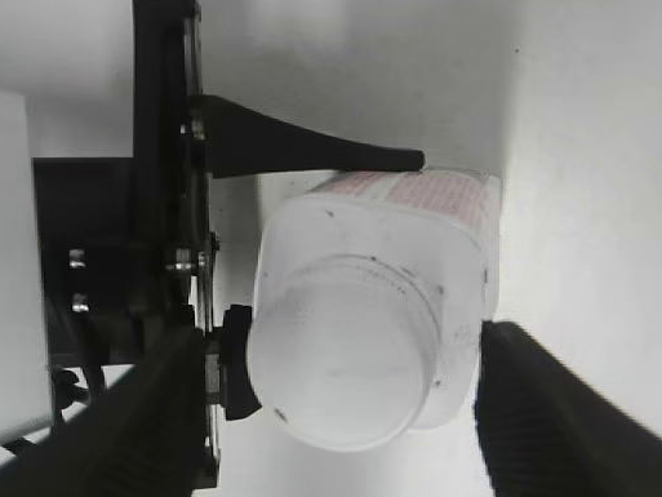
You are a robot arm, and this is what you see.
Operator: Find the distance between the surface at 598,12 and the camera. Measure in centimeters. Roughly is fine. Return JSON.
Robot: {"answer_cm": 20}
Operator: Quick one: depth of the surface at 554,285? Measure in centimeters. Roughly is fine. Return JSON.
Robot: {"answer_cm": 24}
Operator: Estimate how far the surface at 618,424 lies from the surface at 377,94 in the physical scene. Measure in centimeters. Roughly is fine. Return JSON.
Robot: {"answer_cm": 16}
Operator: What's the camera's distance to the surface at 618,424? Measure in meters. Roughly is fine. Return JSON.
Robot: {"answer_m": 0.08}
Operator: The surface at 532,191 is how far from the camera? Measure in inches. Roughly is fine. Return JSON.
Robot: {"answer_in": 9}
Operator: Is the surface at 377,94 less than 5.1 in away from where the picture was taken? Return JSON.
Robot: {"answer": false}
